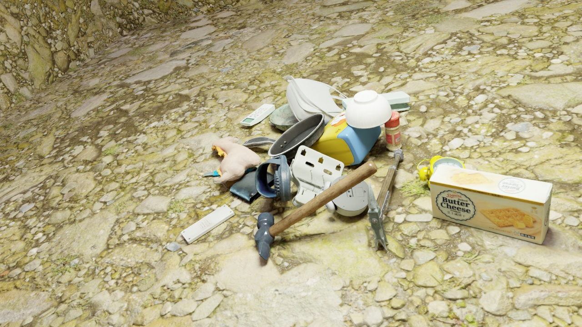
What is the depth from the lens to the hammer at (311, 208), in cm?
89.4
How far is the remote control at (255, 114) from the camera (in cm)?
147.3
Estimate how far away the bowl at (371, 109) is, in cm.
105.5
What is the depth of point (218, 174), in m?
1.228
